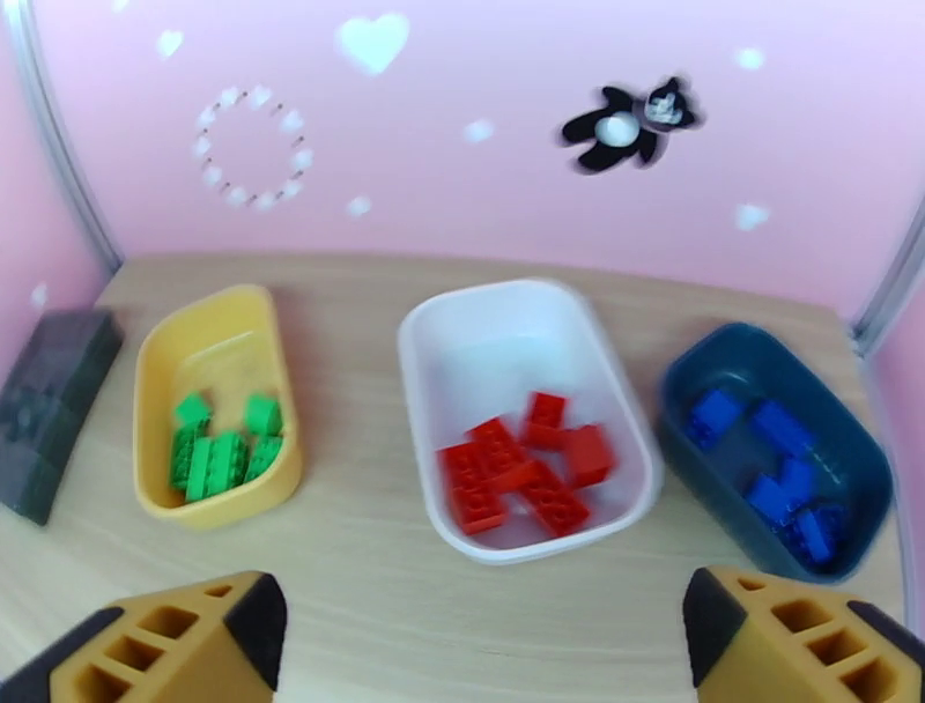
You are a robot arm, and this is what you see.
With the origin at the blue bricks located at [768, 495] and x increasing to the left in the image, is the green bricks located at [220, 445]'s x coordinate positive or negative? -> Positive.
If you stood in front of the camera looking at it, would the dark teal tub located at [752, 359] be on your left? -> Yes.
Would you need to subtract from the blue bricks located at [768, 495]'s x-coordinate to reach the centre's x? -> Yes.
